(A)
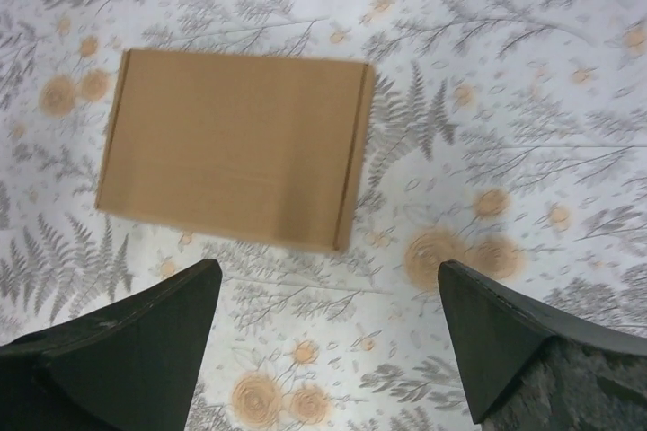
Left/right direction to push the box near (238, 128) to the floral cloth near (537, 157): right.
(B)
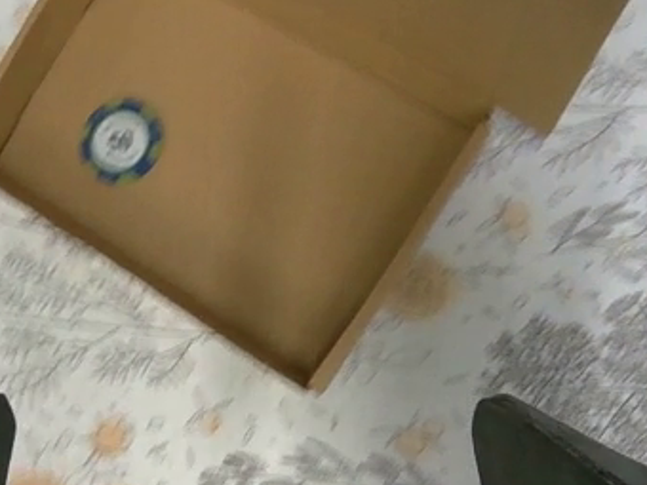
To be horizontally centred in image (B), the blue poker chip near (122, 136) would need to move right.
